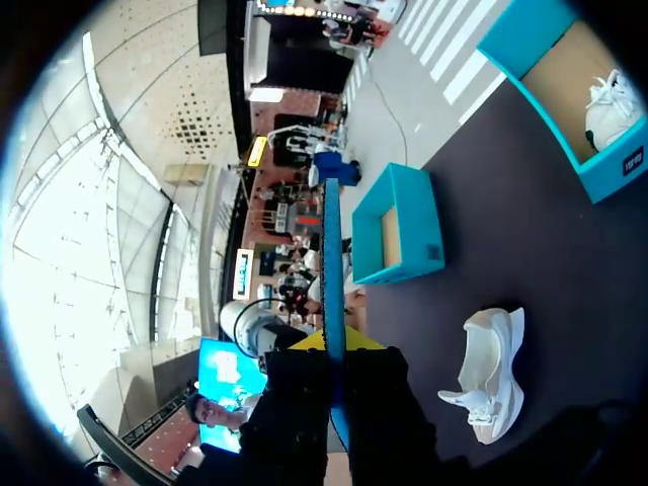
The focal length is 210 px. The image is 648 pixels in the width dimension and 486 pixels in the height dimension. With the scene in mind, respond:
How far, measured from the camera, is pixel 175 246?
4930 millimetres

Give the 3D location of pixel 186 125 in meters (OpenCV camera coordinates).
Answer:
(-4.585, -3.763, 4.418)

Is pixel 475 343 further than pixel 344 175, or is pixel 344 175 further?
pixel 344 175

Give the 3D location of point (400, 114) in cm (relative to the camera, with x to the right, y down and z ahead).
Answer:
(79.2, -170.9, 224.6)

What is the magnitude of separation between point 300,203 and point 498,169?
5681 millimetres

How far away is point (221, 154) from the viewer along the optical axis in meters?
5.620

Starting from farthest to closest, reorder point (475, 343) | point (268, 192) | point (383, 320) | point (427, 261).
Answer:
point (268, 192) → point (383, 320) → point (427, 261) → point (475, 343)

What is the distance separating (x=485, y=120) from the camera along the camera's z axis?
346mm

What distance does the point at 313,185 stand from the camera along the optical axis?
3.714 m

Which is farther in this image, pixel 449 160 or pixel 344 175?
pixel 344 175

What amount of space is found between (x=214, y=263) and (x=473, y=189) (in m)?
7.434

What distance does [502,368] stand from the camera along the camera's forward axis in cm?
21.6

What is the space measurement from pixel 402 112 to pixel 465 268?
2519mm

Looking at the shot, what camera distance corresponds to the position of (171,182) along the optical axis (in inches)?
182.84

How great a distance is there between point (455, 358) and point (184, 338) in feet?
22.635

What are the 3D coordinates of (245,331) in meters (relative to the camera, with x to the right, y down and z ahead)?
(-0.170, 0.151, 0.344)

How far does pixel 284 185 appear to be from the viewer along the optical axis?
670.1 cm

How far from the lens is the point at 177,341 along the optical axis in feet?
14.474

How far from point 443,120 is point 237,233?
702.9 centimetres

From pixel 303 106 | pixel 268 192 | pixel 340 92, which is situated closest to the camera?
pixel 340 92

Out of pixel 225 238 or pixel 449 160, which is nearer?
pixel 449 160

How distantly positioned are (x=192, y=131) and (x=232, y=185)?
8.349 ft

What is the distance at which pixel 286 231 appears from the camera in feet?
18.763
